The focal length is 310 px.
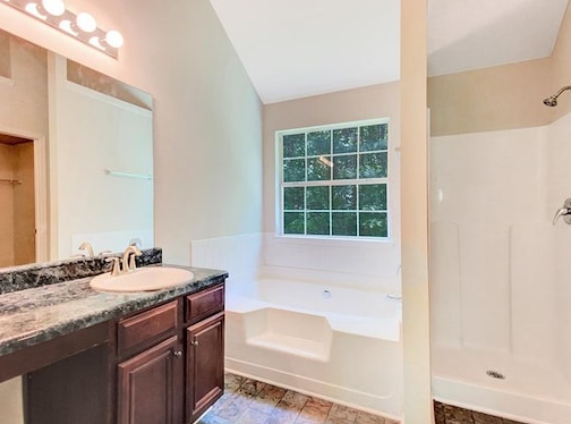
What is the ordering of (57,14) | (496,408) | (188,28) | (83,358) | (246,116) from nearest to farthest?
1. (83,358)
2. (57,14)
3. (496,408)
4. (188,28)
5. (246,116)

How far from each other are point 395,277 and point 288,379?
145 centimetres

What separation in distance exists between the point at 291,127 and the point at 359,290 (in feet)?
6.25

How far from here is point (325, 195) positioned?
11.5 ft

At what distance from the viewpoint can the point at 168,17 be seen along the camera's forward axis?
2.20m

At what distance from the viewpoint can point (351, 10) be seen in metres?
2.46

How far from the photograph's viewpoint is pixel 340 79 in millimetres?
3115

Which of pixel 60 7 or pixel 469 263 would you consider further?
pixel 469 263

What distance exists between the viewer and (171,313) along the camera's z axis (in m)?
1.47

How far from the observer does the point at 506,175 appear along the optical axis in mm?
2440

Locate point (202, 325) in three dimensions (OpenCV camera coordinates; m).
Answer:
(-0.45, 0.61, 1.67)

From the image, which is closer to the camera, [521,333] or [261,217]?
[521,333]

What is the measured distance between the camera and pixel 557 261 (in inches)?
89.6

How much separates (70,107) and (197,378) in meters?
1.60

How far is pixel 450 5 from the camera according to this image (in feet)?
7.02

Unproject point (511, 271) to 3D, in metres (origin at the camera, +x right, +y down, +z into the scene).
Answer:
(1.69, 0.44, 2.45)

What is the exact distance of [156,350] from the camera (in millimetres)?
1396

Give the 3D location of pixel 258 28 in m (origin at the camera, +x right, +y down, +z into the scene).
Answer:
(-0.25, -1.69, 2.77)

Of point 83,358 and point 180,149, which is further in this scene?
point 180,149

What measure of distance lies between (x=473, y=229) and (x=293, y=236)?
1740mm

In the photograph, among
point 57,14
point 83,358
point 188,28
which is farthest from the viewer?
point 188,28

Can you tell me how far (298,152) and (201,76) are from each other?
145 centimetres

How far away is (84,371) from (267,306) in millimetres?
1432
